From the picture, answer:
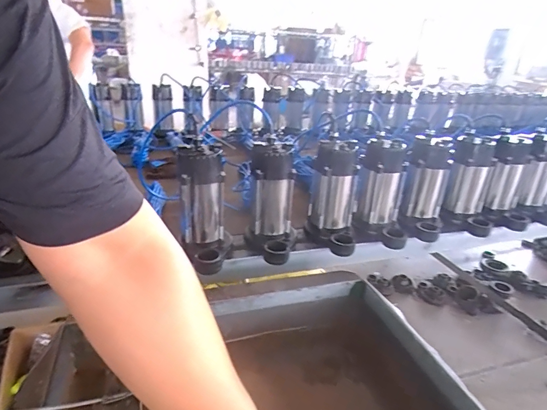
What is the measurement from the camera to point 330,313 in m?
0.776

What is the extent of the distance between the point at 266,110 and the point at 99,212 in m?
1.641

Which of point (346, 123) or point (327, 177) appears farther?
point (346, 123)

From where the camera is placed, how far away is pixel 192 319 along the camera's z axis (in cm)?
30.9

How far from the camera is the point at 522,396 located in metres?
1.420

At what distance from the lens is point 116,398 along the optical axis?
466mm

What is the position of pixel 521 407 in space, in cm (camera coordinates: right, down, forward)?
(95.3, 78.1, 141.0)

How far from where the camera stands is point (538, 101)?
2.143 metres

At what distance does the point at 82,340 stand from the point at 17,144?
489 millimetres

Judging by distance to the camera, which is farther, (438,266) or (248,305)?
(438,266)

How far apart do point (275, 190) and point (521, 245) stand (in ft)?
7.517

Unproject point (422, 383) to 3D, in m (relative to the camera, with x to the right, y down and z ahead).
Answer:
(0.241, 0.288, 0.591)

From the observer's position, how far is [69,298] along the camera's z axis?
0.955 ft

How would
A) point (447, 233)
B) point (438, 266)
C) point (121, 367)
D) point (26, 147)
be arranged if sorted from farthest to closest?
point (438, 266) → point (447, 233) → point (121, 367) → point (26, 147)

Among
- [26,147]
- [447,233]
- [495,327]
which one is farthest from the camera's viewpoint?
[495,327]

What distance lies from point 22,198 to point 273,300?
52.9 centimetres

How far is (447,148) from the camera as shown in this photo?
0.865m

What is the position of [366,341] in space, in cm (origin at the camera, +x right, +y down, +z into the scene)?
(17.9, 26.4, 70.8)

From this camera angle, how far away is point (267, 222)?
2.835ft

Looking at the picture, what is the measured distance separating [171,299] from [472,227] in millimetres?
879

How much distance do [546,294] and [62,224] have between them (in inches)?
91.40

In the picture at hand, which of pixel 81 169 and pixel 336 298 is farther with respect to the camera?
pixel 336 298

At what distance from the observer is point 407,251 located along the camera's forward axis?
3.298 feet
